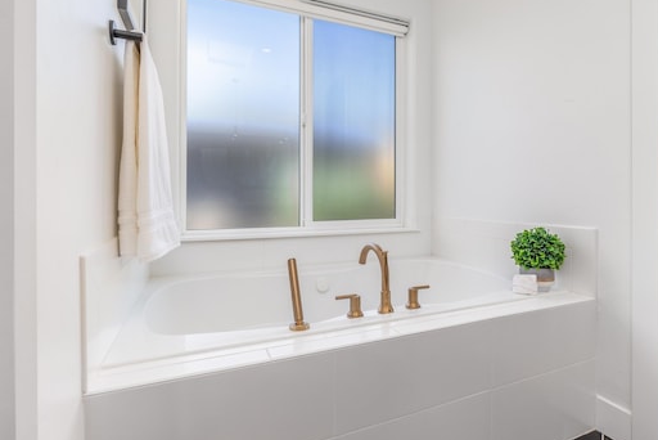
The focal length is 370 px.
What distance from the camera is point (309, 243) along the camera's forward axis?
88.7 inches

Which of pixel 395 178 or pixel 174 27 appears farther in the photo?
pixel 395 178

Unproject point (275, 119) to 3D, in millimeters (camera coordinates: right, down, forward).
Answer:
(-318, -622, 2282)

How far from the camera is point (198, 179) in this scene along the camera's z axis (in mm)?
2136

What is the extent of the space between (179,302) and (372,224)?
126 centimetres

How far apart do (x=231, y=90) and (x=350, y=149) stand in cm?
81

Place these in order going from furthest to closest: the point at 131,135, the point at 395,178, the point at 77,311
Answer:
the point at 395,178 → the point at 131,135 → the point at 77,311

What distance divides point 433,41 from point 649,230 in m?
1.81

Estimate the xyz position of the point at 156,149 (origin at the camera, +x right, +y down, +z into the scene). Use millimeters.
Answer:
(-559, -232, 1254)

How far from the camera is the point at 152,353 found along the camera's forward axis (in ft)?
3.52

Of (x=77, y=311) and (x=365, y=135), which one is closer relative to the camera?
(x=77, y=311)

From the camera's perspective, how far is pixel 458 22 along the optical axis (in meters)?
2.25

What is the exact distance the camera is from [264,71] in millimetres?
2247

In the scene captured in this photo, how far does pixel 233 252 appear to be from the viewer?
6.92 ft

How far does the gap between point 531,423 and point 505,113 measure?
147cm

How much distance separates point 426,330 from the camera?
3.93 feet

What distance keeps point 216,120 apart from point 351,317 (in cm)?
141

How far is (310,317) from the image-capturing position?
2058 mm

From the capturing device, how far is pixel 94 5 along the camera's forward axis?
100 cm

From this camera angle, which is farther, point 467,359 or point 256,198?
point 256,198

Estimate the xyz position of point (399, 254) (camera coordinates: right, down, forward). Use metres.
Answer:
(0.48, 0.23, 2.46)

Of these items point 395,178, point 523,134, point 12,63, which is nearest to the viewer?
point 12,63

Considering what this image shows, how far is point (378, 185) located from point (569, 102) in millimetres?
1265
